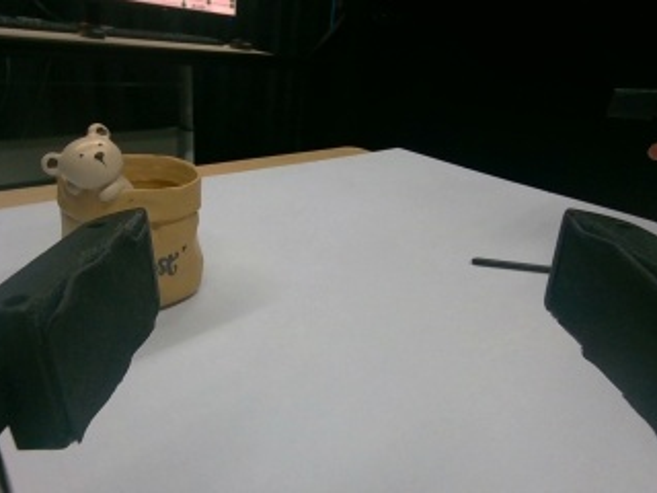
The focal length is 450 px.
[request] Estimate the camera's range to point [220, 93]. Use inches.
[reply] Its depth is about 93 in.
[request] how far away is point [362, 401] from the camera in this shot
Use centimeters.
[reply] The camera is 22 cm from point [362, 401].
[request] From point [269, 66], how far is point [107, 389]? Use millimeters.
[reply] Close to 1549 mm.
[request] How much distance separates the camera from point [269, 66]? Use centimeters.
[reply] Maybe 148 cm.
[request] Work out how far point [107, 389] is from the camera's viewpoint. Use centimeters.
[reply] 7 cm or so.
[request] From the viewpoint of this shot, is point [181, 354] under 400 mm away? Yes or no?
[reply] yes
